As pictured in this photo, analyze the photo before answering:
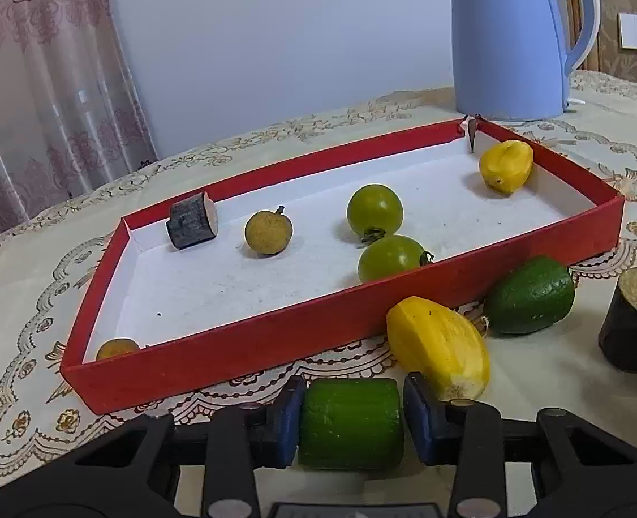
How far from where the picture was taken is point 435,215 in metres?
0.28

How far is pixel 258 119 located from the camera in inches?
47.66

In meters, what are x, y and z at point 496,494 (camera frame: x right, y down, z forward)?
(0.029, 0.039, 0.058)

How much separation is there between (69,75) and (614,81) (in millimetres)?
1338

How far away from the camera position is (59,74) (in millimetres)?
944

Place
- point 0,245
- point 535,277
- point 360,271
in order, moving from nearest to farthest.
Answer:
point 535,277 → point 360,271 → point 0,245

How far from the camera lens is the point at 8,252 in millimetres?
451

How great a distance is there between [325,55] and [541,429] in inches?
46.11

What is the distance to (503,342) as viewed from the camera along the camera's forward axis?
0.18 meters

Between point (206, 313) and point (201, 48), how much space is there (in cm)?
111.7

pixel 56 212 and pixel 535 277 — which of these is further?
pixel 56 212

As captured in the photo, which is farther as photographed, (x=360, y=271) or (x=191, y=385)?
(x=360, y=271)

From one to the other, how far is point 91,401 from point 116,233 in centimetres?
15.8

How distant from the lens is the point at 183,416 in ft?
0.59

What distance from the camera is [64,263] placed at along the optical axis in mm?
372

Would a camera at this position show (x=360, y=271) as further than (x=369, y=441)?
Yes

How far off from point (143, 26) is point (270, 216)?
1.18m

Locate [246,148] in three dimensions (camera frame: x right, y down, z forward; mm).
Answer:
(-95, -143, 533)

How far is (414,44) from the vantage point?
1.03 meters

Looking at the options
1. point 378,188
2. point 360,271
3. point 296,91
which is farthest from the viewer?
point 296,91

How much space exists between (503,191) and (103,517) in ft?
0.99

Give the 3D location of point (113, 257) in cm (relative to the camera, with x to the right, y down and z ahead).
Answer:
(-15.0, -0.3, 28.5)

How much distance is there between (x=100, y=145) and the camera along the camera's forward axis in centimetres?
112.0
